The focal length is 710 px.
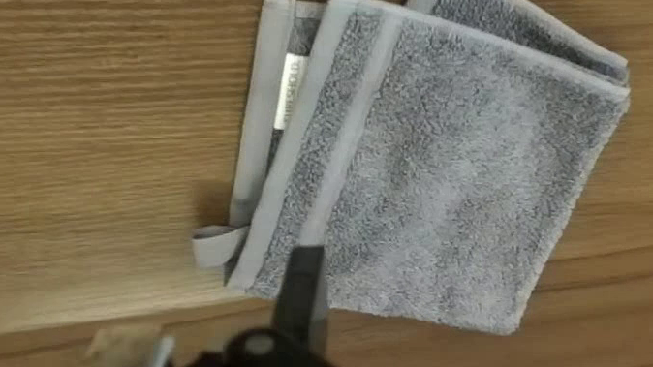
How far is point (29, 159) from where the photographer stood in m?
0.398

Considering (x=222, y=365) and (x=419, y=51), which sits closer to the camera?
(x=222, y=365)

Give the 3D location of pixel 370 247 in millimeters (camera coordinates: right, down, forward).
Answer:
(28, 40, 443)

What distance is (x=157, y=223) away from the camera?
1.389 feet

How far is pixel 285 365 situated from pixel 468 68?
31.0cm

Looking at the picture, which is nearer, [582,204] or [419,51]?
[419,51]

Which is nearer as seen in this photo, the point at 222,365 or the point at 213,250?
the point at 222,365

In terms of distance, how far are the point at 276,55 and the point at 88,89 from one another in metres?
0.098

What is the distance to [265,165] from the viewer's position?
40.8 centimetres

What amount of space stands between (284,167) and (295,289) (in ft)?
0.877

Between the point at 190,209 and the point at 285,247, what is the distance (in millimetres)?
59

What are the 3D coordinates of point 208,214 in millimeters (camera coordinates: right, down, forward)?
(-68, 18, 426)

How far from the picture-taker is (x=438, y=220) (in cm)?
44.4

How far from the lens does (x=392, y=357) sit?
498mm

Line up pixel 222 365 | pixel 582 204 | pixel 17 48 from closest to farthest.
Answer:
1. pixel 222 365
2. pixel 17 48
3. pixel 582 204

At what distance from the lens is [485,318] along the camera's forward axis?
48.7 centimetres

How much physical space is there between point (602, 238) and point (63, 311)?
349 mm

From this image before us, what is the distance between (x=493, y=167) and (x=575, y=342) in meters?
0.175

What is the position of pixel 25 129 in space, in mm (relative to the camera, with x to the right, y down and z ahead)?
(-155, -28, 390)

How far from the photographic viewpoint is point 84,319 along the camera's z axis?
0.447 metres

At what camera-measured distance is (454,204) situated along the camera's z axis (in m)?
0.440

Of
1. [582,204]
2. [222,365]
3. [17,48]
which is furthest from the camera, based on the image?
[582,204]

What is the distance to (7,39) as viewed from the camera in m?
0.369
